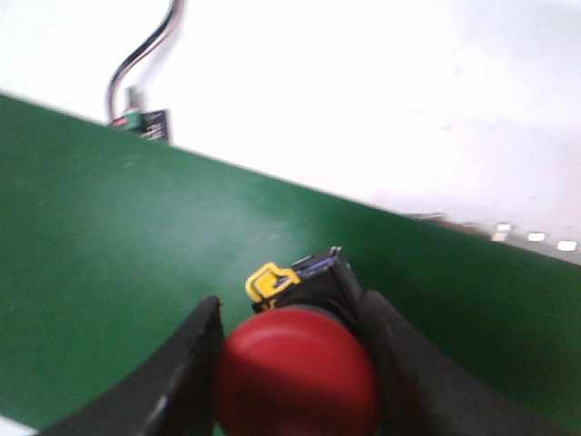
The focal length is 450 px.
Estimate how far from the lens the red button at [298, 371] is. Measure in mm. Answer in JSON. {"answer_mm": 87}
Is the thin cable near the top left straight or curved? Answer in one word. Curved
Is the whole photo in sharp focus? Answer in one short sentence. No, much of the photo looks soft and blurry.
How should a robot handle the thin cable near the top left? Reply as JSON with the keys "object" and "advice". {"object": "thin cable", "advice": "Move it gently and avoid pulling on its end."}
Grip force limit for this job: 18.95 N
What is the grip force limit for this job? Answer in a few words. 18.95 N
